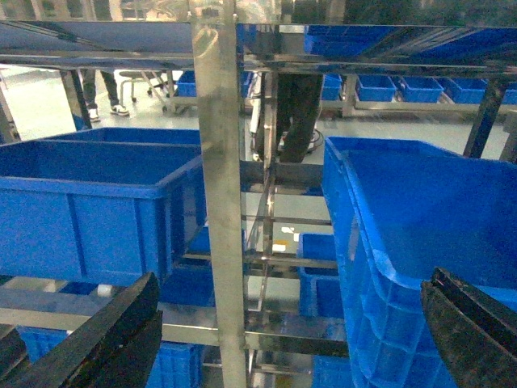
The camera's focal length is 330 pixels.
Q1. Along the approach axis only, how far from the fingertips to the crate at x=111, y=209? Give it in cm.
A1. 31.9 cm along the approach axis.

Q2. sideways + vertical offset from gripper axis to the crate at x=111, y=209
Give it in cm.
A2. It's 22.4 cm to the left and 17.5 cm down in the gripper's frame.

